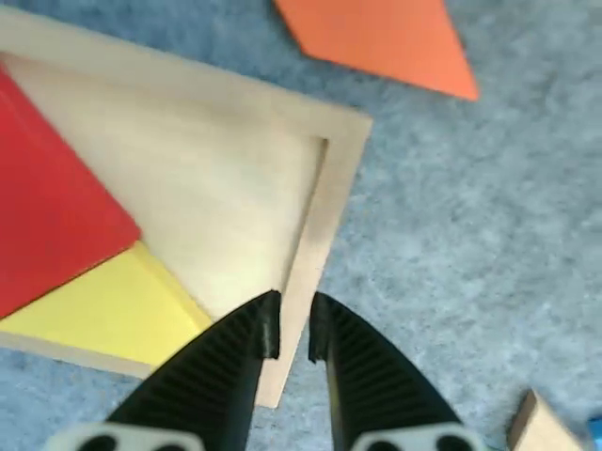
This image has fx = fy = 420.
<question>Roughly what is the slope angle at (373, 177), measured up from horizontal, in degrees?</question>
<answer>0</answer>
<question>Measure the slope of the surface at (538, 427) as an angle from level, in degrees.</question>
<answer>1</answer>
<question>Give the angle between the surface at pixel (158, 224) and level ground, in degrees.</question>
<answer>1</answer>
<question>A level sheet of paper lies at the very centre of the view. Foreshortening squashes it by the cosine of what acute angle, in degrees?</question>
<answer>27</answer>
